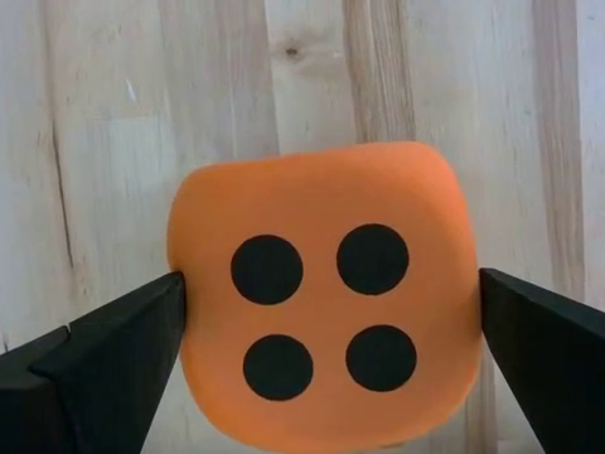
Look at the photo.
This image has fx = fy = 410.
the orange-red die at (x=323, y=303) depth from viewpoint (cm)	9.5
true distance the point at (x=165, y=365) to the orange-red die at (x=323, y=303) (cm)	3.8
far object the point at (x=362, y=151) vs the point at (x=255, y=46)	point at (x=255, y=46)
depth to the point at (x=192, y=372) (cm)	9.8
farther from lens, the point at (x=165, y=365) or the point at (x=106, y=353)	point at (x=165, y=365)
